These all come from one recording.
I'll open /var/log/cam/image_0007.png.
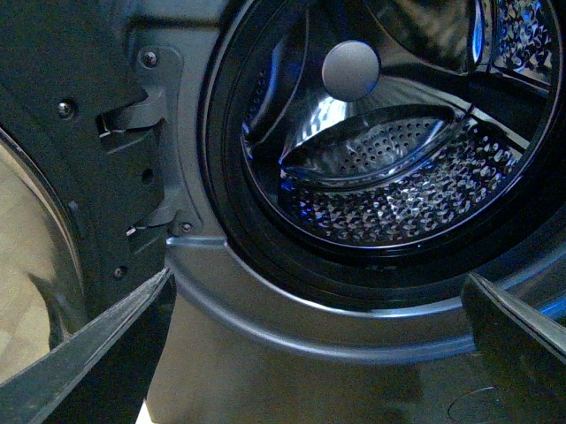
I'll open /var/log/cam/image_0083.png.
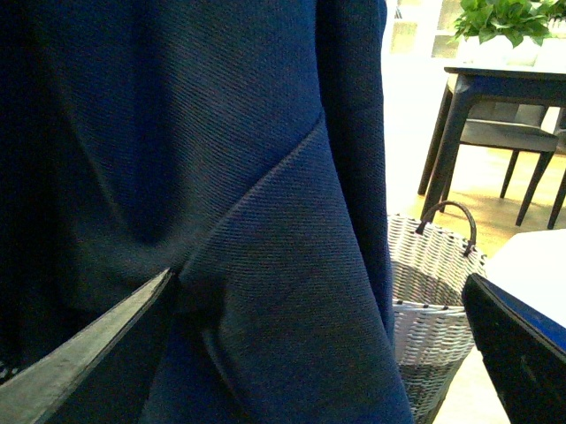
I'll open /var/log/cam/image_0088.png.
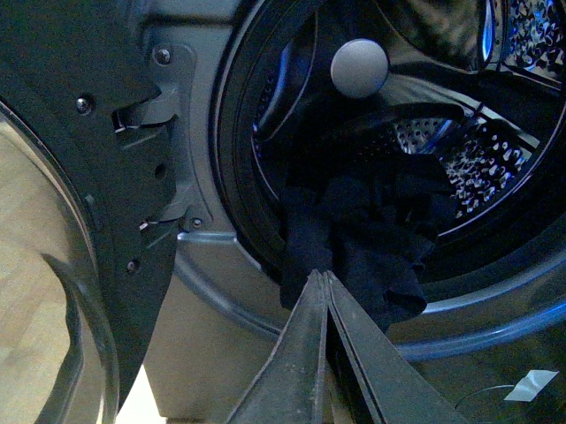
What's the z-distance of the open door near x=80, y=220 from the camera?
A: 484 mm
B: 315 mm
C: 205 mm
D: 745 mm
C: 205 mm
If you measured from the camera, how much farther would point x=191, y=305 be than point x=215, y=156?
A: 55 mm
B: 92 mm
B: 92 mm
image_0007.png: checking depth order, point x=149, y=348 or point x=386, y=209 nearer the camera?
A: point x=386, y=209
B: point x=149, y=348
B: point x=149, y=348
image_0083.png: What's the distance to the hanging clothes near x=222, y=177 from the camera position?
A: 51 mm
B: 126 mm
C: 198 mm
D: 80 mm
D: 80 mm
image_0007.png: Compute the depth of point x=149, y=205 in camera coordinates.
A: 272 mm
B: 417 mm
A: 272 mm
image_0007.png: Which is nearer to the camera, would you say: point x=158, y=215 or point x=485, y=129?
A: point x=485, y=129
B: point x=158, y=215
B: point x=158, y=215
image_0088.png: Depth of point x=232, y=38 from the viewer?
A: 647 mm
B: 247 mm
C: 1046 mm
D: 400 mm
B: 247 mm
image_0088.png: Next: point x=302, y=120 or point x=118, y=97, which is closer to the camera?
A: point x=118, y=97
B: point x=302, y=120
A: point x=118, y=97
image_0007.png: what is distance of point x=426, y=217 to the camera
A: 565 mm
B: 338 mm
A: 565 mm
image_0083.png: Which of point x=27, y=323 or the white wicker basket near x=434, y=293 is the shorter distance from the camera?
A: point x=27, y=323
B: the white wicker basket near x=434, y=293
A: point x=27, y=323
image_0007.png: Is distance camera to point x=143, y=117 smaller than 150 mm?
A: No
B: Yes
A: No
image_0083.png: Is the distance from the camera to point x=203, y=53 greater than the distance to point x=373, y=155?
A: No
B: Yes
A: No
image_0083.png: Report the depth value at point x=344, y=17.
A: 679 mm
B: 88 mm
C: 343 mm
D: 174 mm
B: 88 mm
